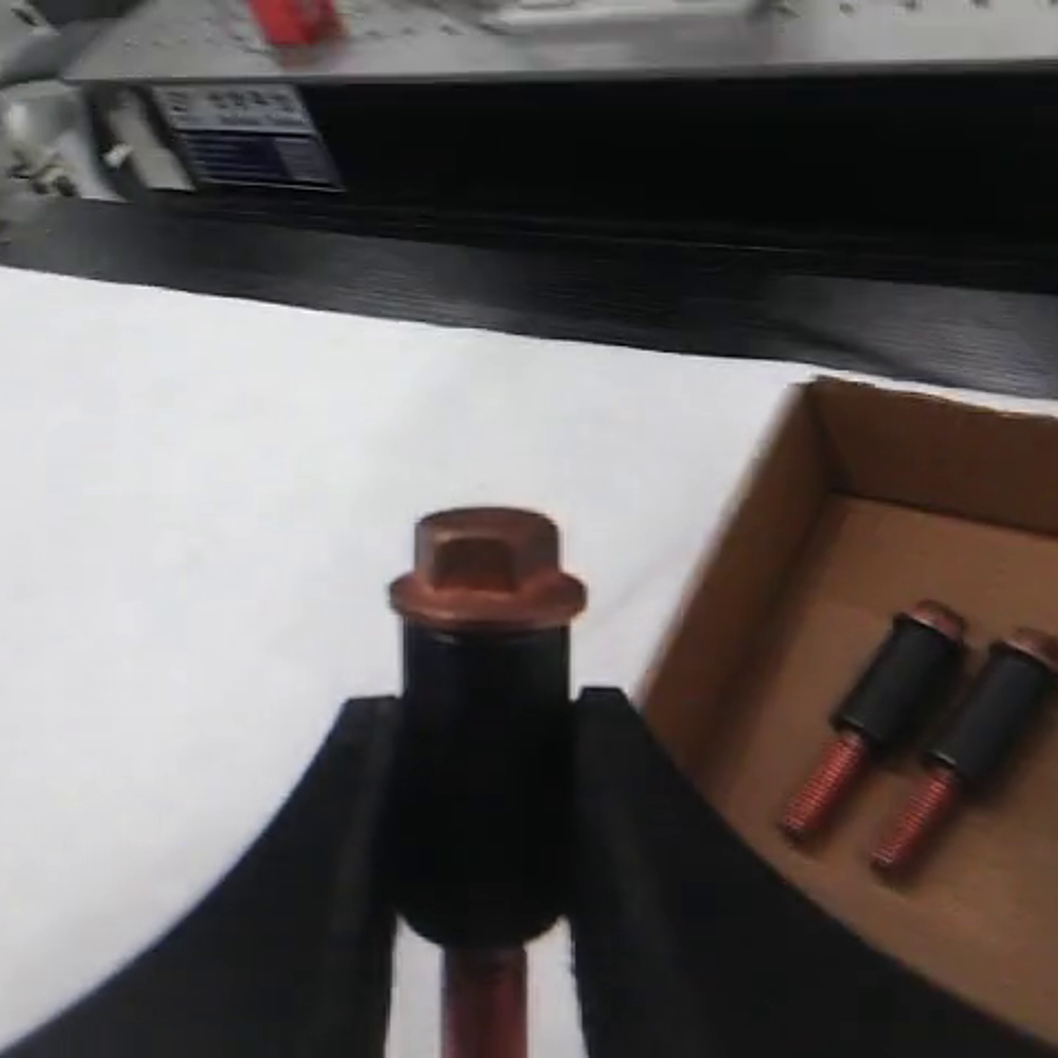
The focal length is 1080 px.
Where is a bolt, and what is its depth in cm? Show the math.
Location: (913, 666)
Opposite edges: (798, 841), (949, 608)
Span in pixels = sqrt((949 - 798)**2 + (841 - 608)**2) = 278 px
Actual span ~ 9.5 cm
Distance from the camera = focal length * actual span / span in pixels = 1080 * 9.5 / 278 = 36.9 cm
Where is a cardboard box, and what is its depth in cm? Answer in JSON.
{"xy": [882, 501], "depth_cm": 42.8}
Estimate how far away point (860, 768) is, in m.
0.345
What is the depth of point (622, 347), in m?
0.566
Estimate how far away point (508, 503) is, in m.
0.522
